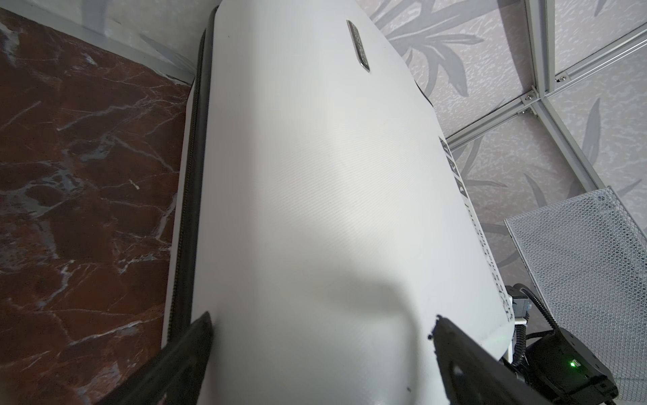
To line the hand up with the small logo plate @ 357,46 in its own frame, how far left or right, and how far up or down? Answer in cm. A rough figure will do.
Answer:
Go 3 centimeters to the right and 11 centimeters up.
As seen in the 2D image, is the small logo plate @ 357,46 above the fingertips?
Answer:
Yes.
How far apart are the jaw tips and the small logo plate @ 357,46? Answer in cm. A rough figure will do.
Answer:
It's 19 centimeters.
